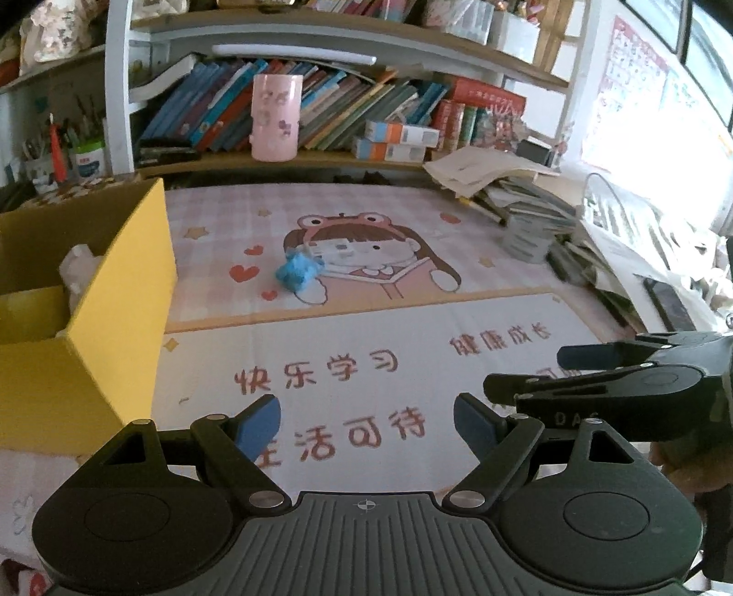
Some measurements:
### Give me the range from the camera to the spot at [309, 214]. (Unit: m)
Estimated at 0.489 m.

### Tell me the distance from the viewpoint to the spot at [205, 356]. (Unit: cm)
26.3 cm, roughly.

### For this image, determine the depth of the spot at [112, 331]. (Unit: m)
0.161 m, roughly.

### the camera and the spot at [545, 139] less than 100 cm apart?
yes

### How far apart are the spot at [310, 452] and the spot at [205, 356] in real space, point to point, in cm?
Around 12.2 cm.

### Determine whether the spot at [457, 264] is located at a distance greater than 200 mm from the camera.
yes

